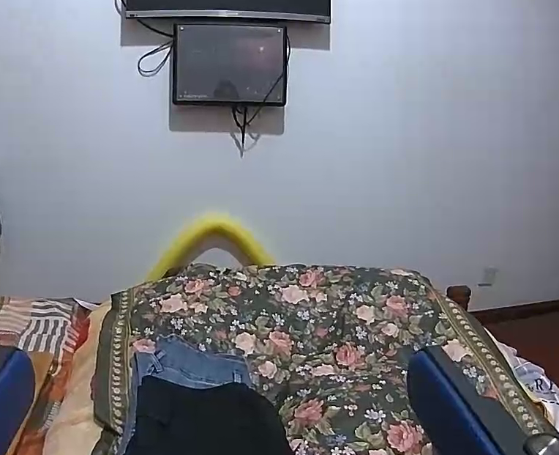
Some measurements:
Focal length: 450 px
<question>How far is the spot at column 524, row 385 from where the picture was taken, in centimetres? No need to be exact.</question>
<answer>~70 cm</answer>
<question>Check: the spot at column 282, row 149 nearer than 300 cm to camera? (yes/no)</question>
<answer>Yes</answer>
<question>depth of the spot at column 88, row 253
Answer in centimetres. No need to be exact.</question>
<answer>~161 cm</answer>
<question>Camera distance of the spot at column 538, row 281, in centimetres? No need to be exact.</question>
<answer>~209 cm</answer>
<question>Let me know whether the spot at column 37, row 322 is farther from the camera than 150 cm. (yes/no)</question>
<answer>No</answer>
